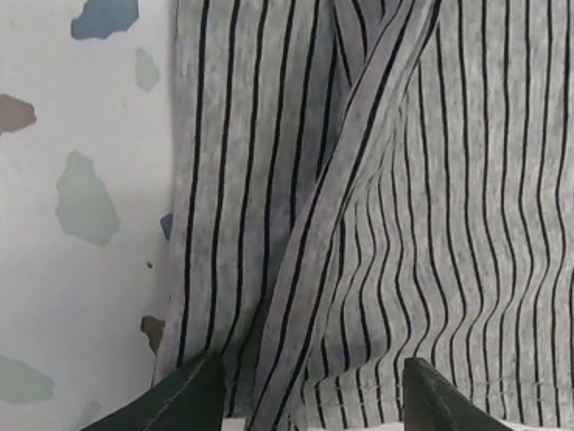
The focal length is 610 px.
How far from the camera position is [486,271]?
0.545ft

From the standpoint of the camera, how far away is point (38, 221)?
13.8 centimetres

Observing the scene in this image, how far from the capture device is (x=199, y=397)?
0.12 metres

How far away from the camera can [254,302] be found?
15.3 centimetres

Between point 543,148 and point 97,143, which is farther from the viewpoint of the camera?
point 543,148

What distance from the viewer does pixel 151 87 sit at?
0.14 metres

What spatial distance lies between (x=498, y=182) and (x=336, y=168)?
0.06m

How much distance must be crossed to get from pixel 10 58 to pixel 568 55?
0.430ft

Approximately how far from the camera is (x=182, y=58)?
0.14m

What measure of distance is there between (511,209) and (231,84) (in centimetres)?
8.4

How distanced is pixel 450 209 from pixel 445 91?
0.102 feet

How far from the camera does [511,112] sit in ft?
0.52

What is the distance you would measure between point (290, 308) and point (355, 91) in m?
0.05

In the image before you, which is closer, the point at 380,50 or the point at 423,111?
the point at 380,50

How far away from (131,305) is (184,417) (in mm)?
49

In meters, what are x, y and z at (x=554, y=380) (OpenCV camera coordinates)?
(0.086, 0.053, 0.183)

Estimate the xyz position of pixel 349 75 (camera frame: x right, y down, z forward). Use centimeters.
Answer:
(1.5, -3.2, 14.1)

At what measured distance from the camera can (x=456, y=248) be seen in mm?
164

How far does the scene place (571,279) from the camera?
6.90 inches

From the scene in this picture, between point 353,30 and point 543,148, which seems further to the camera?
point 543,148

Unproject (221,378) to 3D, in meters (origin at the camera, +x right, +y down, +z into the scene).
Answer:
(-0.015, 0.038, 0.141)
